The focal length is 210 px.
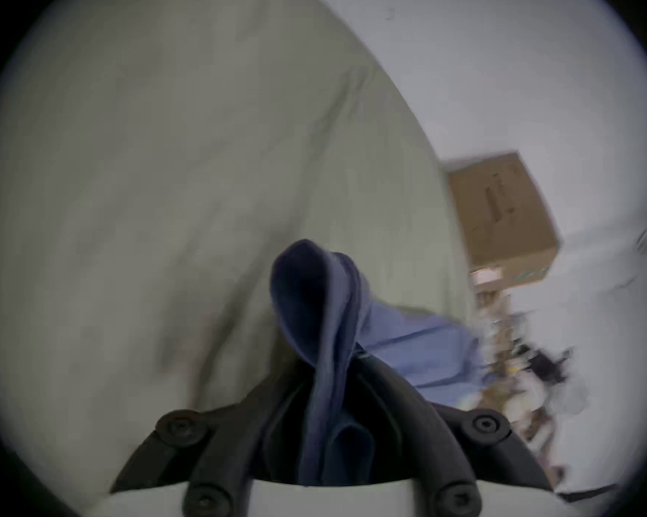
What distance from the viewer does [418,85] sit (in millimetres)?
622

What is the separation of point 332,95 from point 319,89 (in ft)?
0.077

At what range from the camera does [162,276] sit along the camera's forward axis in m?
0.068

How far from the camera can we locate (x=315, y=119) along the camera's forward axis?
15.3 cm

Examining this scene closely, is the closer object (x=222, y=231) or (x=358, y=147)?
(x=222, y=231)

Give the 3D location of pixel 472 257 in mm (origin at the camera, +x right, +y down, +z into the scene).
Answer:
(696, -2, 824)

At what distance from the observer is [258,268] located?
0.099m

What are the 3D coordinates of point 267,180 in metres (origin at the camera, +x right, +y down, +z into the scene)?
(-0.031, -0.043, 0.109)

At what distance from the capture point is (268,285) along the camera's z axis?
10.2 cm

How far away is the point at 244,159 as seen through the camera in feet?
0.328

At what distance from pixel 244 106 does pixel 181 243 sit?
9.2 cm

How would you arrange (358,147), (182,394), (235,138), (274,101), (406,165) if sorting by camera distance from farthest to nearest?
(406,165)
(358,147)
(274,101)
(235,138)
(182,394)

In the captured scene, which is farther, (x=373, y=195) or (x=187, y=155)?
(x=373, y=195)

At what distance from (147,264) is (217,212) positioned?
0.129ft

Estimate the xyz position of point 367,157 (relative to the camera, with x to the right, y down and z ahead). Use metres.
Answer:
(0.048, -0.111, 0.211)

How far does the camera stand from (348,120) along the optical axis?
197 mm

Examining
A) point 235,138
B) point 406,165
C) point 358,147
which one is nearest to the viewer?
point 235,138

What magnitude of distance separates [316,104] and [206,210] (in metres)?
0.148

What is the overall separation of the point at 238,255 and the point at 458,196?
122.3cm

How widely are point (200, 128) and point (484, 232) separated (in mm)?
1112

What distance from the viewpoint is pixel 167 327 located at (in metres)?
0.066

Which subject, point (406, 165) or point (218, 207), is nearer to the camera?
point (218, 207)

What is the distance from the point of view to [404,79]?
0.610 meters
